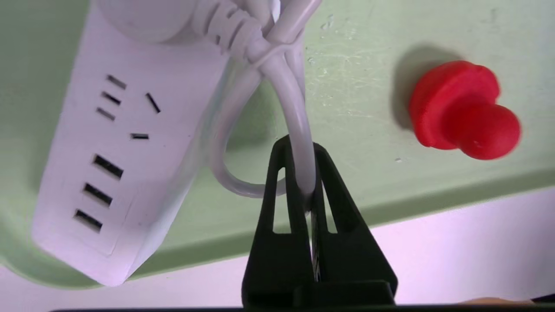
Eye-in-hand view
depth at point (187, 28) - 3.3 inches.
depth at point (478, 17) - 5.4 inches.
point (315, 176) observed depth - 4.3 inches.
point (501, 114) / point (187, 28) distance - 5.3 inches.
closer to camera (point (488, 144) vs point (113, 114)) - Point (113, 114).
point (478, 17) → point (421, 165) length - 3.3 inches.
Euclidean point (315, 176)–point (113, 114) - 3.0 inches.
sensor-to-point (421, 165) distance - 6.9 inches.
